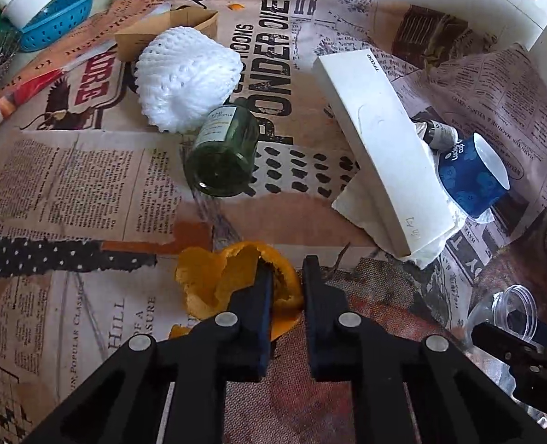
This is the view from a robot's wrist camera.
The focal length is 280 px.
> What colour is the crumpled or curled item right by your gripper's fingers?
Orange-yellow
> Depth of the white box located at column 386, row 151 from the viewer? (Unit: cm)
Roughly 17.3 centimetres from the viewpoint.
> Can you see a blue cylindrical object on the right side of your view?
Yes, there is a blue cylindrical object on the right.
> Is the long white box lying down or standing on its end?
The long white box is lying down.
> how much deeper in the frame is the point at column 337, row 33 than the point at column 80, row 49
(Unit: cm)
7.1 centimetres.
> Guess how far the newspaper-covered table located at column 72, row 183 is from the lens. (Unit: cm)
It's 17.2 centimetres away.
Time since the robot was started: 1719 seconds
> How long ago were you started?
1719 seconds ago
